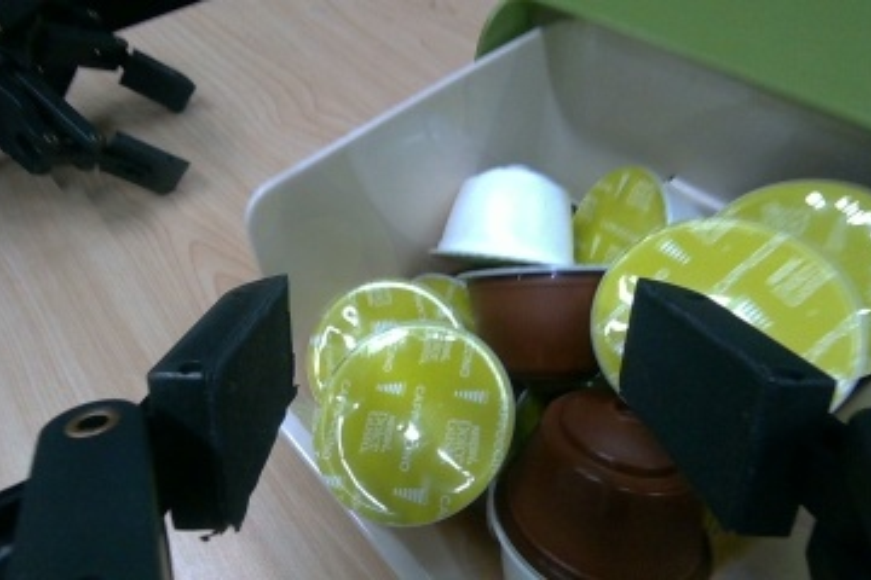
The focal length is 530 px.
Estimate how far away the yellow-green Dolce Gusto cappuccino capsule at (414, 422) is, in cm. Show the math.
Physical size ≈ 4.9 cm
Edges: (414, 325), (414, 523)
Size in pixels = 523 − 325 = 198 px
Distance from the camera = focal length × physical size ÷ size in pixels = 530 × 4.9 ÷ 198 = 13.1 cm
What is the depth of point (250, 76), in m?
0.37
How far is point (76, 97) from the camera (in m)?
0.36
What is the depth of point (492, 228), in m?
0.16
